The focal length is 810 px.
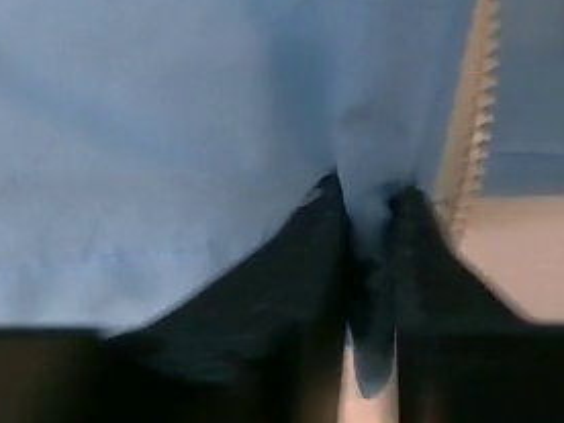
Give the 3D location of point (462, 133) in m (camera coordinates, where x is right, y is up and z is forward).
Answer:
(0.032, 0.014, 0.140)

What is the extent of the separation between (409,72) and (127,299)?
0.230 feet

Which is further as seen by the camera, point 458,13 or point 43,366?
point 458,13

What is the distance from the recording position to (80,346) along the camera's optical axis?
36 millimetres

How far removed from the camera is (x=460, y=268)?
98 mm

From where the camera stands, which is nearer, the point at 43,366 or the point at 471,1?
the point at 43,366

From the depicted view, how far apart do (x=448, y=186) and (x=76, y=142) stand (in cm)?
6.8

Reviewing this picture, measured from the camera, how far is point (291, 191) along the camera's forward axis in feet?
0.483

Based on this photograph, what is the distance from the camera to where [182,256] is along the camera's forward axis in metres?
0.156

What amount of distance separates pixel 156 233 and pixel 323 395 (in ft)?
0.229

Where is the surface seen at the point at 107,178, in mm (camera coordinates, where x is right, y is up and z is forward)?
(-32, 6, 154)

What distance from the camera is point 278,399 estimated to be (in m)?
0.064

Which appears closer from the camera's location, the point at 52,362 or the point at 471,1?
the point at 52,362

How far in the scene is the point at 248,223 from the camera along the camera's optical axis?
0.152 meters

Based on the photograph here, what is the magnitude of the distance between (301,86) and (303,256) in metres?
0.040

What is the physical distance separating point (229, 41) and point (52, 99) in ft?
0.116

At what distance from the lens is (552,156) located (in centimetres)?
14.4

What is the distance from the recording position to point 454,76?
0.133 meters

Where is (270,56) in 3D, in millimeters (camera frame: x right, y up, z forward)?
(-2, 26, 134)

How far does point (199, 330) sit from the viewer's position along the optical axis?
0.083m
